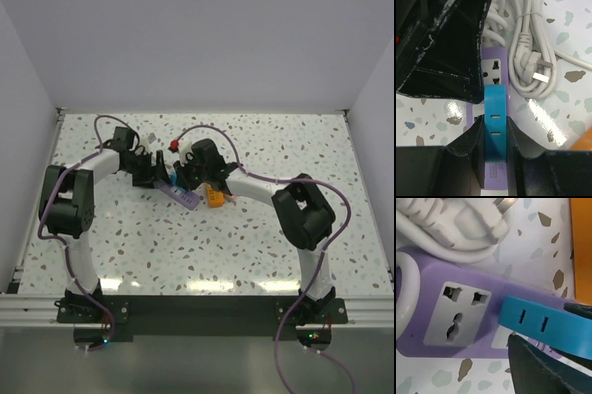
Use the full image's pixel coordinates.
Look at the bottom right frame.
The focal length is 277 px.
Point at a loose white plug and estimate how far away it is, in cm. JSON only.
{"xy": [481, 205], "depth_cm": 12.0}
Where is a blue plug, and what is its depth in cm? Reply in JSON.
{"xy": [557, 330], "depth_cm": 12.3}
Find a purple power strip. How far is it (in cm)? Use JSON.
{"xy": [451, 313], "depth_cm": 13.3}
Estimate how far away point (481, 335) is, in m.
0.152
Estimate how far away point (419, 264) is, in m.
0.119
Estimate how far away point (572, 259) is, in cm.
23.9
